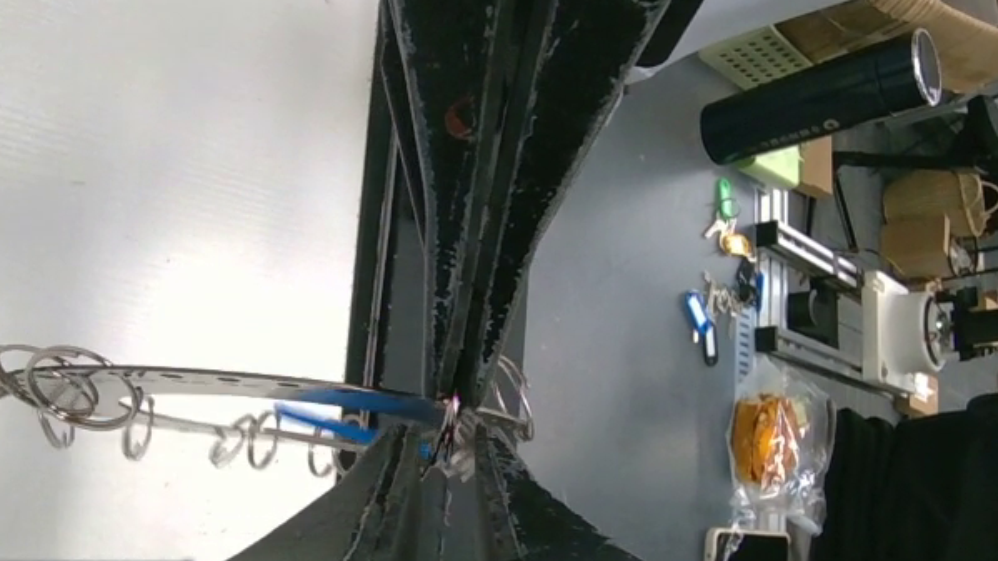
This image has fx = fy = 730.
Query: Is the black cylinder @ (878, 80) too big across to fit between gripper fingers set to 1 inch?
Result: yes
Query: From the black cylinder @ (878, 80), in which camera directions and by how much does the phone @ (742, 550) lie? Left/right, up/down, forward/back please. Answer in inches.
Result: left 3.6, down 17.8 and forward 3.4
